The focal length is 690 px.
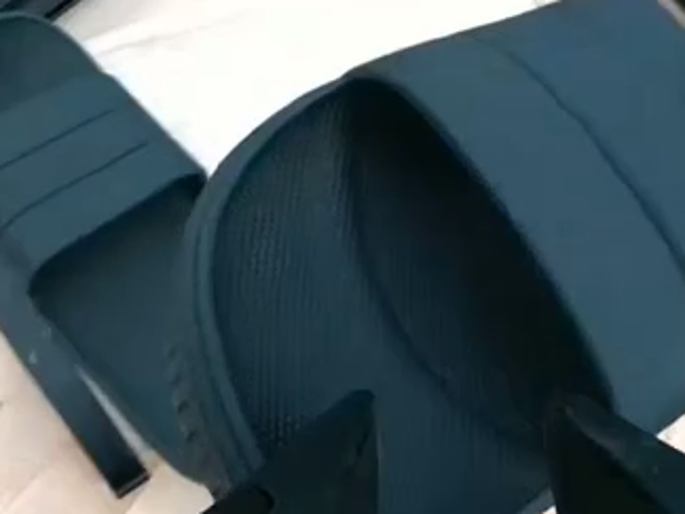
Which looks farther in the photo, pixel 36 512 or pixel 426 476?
pixel 36 512

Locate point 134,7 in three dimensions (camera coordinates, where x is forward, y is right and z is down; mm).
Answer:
(434, -126, -151)

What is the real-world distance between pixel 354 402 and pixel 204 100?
34.8cm

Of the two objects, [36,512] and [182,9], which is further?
[182,9]

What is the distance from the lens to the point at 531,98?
0.11m

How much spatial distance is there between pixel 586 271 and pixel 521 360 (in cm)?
2.3

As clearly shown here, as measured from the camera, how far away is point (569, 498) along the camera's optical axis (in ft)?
0.29

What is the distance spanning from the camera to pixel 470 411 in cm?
11.6

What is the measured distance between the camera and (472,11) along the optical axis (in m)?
0.48

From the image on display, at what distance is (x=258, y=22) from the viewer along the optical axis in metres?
0.46

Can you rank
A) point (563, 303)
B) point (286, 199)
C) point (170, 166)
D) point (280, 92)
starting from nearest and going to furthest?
1. point (563, 303)
2. point (286, 199)
3. point (170, 166)
4. point (280, 92)

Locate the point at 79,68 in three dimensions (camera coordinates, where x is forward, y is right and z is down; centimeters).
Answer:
(32.7, -12.0, -8.6)

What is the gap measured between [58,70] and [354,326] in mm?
264

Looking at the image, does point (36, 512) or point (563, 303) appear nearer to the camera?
point (563, 303)

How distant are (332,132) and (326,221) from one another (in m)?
0.02

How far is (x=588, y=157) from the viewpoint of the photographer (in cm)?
10.9

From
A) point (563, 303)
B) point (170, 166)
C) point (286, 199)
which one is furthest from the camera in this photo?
point (170, 166)

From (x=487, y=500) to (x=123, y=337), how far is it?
0.24 metres

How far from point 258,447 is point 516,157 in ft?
0.20

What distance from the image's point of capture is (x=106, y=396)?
316 millimetres

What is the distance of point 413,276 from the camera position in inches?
4.81

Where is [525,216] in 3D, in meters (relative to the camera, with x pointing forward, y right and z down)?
(0.104, 0.028, -0.006)

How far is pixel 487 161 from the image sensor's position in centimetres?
10.7
